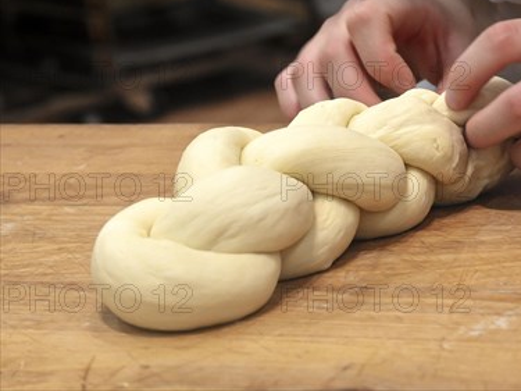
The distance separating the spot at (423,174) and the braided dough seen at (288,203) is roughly 10 cm.
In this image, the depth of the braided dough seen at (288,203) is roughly 79 cm.
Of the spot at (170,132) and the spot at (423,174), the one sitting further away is the spot at (170,132).
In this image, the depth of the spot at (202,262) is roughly 77 cm.
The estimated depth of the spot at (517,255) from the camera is 82 cm.
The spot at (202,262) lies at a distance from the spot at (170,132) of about 24 cm.
